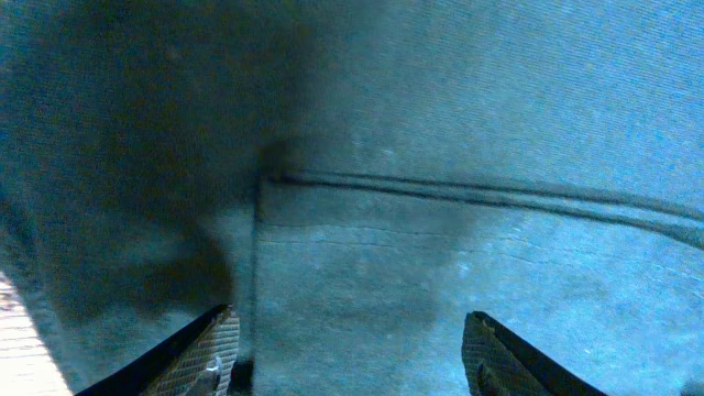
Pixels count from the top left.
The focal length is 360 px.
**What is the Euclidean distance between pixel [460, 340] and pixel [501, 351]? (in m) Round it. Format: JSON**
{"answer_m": 0.06}

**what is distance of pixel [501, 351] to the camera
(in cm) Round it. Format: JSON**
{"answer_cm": 7}

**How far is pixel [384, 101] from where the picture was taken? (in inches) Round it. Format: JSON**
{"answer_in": 4}

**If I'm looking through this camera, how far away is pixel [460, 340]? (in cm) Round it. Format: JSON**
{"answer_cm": 13}

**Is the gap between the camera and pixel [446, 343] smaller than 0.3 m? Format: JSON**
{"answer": true}

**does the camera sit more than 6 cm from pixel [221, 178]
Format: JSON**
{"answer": true}

